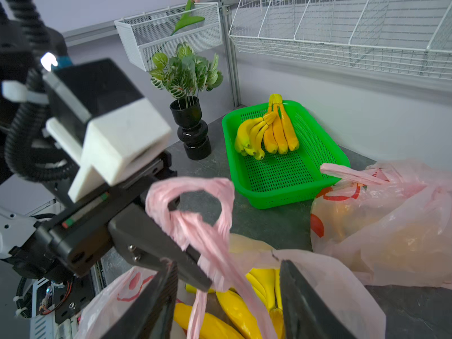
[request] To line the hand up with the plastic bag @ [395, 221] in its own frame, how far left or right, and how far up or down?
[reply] right by 23.4 centimetres; down by 9.7 centimetres
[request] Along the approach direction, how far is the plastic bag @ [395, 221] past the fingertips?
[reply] approximately 14.3 centimetres
